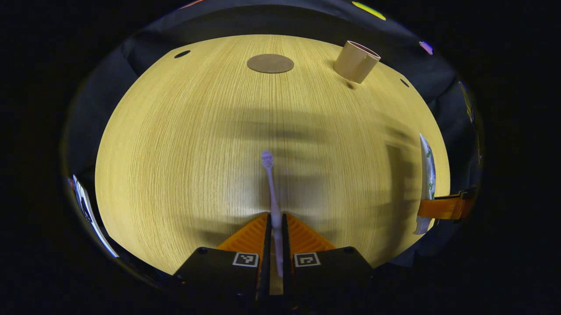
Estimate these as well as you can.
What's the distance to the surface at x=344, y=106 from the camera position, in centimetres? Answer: 17.4 centimeters
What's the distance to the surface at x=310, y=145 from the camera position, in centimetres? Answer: 15.0 centimeters
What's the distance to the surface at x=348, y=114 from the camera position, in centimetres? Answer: 16.9 centimeters
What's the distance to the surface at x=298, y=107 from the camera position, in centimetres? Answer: 16.1 centimeters
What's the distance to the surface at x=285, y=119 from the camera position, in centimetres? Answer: 15.5 centimeters
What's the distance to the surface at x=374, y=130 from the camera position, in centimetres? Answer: 16.8 centimeters
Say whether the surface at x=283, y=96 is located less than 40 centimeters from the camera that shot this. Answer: yes
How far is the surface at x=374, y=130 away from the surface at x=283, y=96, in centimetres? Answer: 14.0 centimeters
